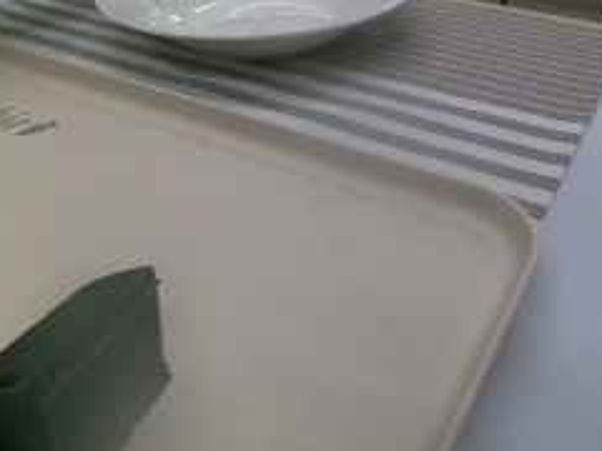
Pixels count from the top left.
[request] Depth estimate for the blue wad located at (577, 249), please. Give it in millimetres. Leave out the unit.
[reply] Not in this picture.
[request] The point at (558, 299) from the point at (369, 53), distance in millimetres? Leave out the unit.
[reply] 220
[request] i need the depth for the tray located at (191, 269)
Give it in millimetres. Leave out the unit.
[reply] 206
